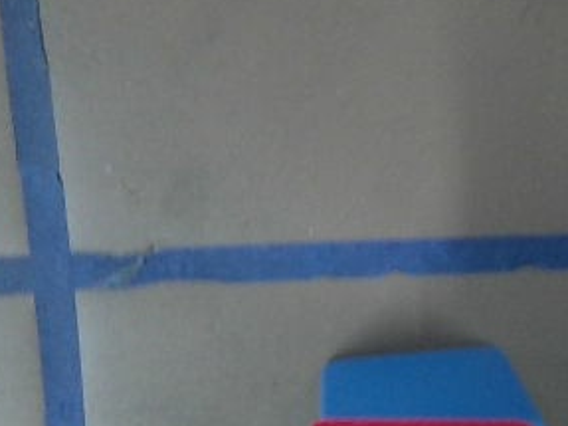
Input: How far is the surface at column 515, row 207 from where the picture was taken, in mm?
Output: About 233 millimetres
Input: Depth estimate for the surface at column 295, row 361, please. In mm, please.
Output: About 243 millimetres
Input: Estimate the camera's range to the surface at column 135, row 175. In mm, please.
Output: About 235 millimetres
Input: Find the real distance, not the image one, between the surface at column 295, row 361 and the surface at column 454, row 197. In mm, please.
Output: About 60 millimetres
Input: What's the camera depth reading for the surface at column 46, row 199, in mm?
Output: About 237 millimetres
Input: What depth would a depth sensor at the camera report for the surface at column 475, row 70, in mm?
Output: About 226 millimetres
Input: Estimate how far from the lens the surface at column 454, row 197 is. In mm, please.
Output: About 233 millimetres
